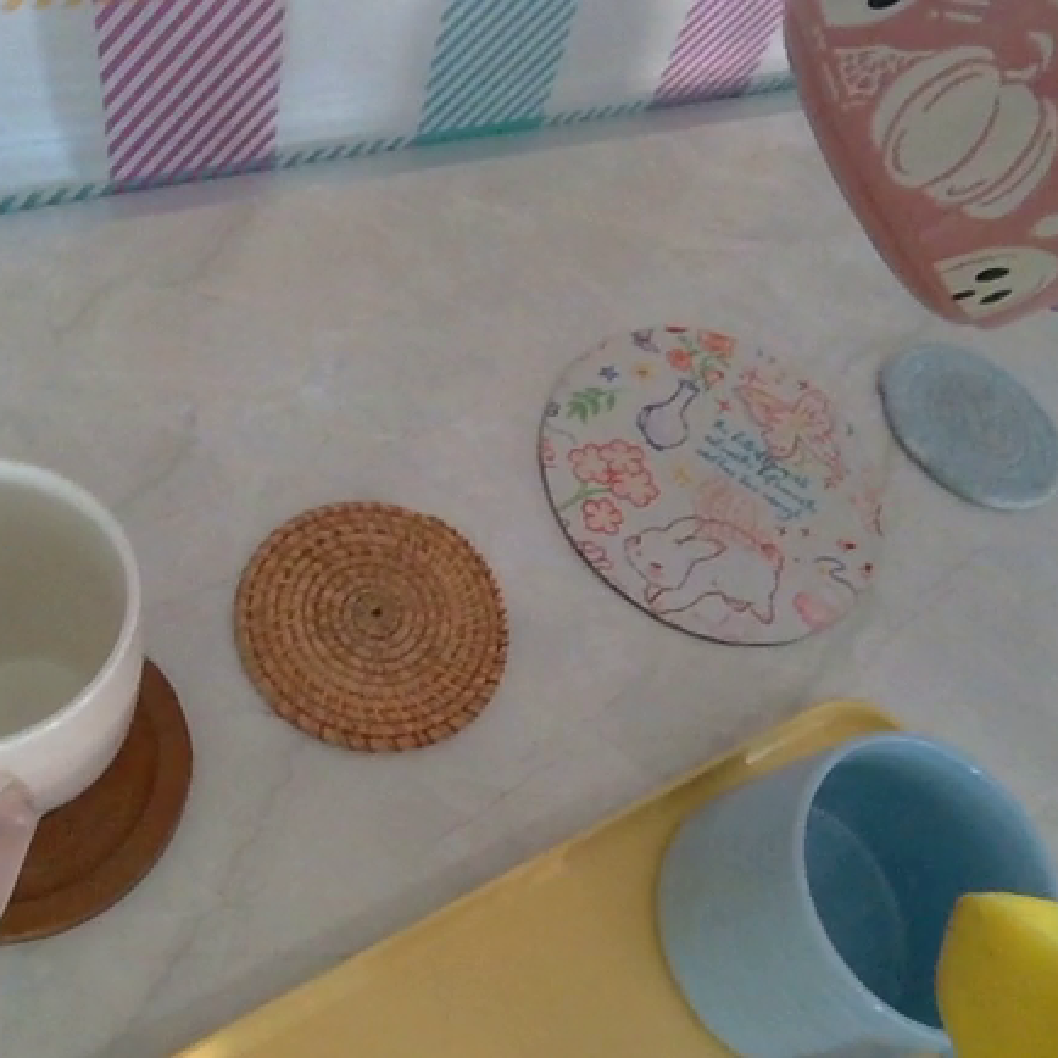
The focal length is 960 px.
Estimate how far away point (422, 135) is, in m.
0.544
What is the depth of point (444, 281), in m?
0.477
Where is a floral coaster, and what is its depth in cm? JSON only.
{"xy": [708, 483], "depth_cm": 45.1}
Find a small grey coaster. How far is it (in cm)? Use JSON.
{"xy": [969, 425], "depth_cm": 51.1}
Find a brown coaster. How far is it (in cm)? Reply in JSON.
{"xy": [103, 844], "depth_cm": 30.7}
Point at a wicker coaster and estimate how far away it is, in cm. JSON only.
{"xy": [374, 625], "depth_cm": 37.2}
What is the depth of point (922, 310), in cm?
55.7
